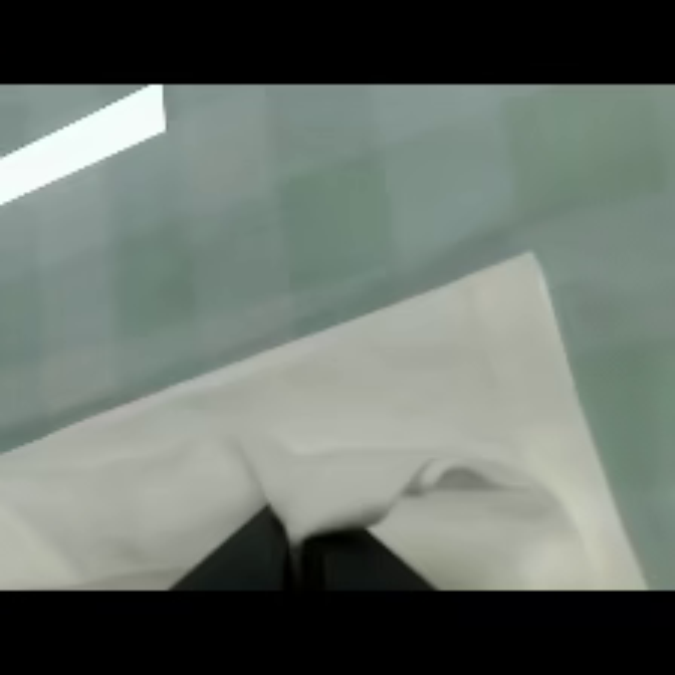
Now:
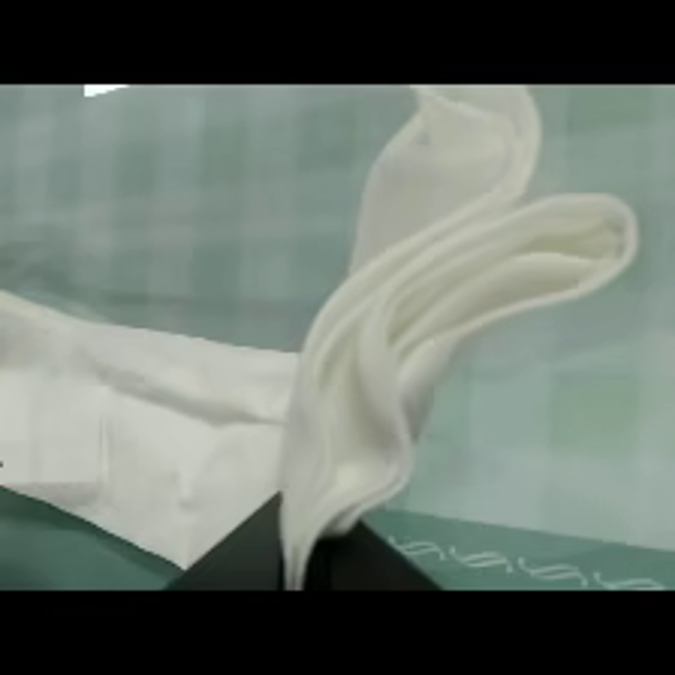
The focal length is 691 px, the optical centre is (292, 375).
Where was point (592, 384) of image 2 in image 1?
out of view
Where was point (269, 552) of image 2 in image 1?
on the gripper
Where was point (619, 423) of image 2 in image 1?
out of view
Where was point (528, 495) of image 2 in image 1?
out of view
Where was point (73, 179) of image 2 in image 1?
out of view
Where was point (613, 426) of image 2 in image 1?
out of view
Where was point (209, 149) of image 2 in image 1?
out of view
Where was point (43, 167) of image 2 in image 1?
out of view
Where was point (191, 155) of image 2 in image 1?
out of view
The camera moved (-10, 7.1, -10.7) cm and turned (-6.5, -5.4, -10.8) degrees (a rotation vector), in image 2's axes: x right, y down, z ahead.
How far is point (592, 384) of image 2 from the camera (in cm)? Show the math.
Same point in image 1: out of view, so can't triangulate
Depth ≈ 31.9 cm
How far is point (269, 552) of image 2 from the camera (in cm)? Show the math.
Same point in image 1: it moves with the camera, so can't triangulate
Depth ≈ 15.0 cm
